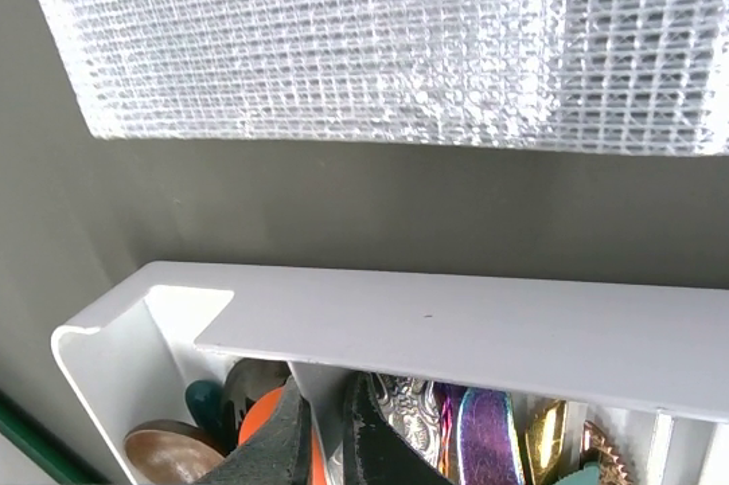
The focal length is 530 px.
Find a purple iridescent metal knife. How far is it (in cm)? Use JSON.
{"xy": [487, 446], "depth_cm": 13.0}
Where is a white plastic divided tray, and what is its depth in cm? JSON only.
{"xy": [670, 366], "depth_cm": 9.2}
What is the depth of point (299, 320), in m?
0.123
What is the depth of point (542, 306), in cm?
11.0
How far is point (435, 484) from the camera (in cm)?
7.7
